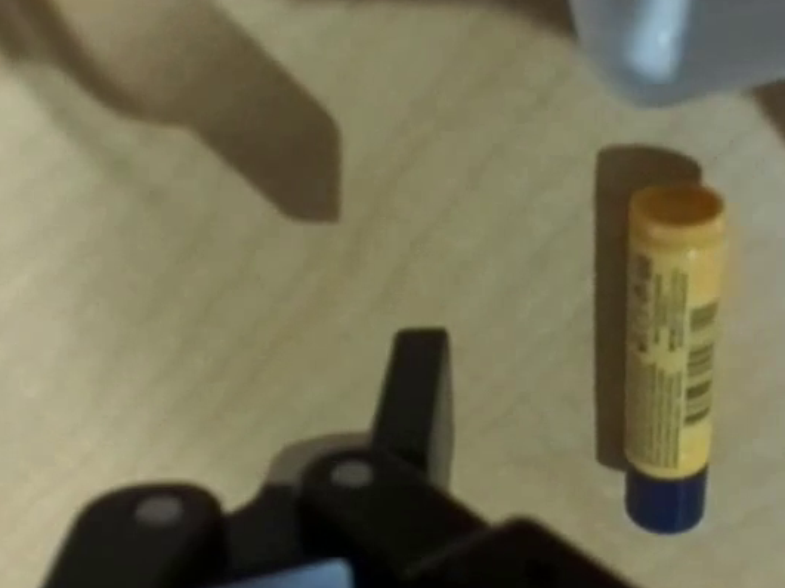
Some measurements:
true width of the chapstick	0.016 m.
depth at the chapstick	0.188 m.
